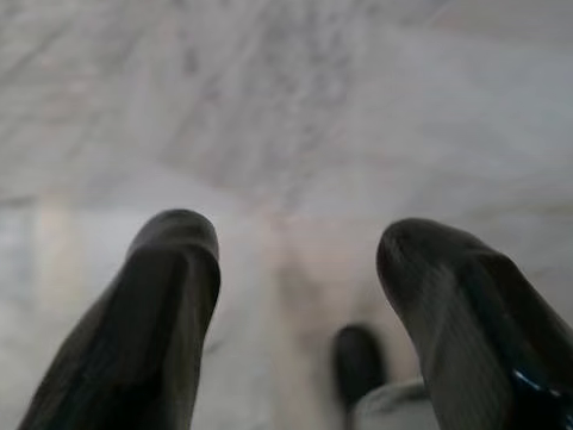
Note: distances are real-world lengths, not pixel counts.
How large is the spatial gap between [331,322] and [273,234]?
0.453 feet

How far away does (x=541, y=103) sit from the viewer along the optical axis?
0.803m

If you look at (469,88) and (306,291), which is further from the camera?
(469,88)

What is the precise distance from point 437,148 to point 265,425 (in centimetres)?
45.9

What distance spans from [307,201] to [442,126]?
9.91 inches

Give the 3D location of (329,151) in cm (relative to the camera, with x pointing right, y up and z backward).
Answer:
(6.0, 8.8, -68.5)

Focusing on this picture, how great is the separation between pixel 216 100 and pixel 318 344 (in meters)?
0.370

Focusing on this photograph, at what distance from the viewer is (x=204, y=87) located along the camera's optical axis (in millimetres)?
713

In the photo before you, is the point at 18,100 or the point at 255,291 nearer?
the point at 255,291

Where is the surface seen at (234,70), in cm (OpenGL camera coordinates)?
(-7.7, 21.1, -71.2)

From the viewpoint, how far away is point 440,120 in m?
0.748

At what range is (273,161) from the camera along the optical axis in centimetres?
67.8

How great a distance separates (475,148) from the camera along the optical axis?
0.763 meters

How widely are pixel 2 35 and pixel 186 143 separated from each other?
0.414 meters

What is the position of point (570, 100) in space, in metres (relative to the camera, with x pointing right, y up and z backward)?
(0.467, 0.188, -0.808)

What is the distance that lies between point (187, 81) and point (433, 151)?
1.247 feet

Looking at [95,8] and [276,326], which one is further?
[95,8]

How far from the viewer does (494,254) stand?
0.075m

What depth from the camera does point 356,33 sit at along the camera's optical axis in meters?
0.739

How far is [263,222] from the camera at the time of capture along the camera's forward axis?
662 millimetres

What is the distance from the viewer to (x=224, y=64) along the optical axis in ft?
2.350
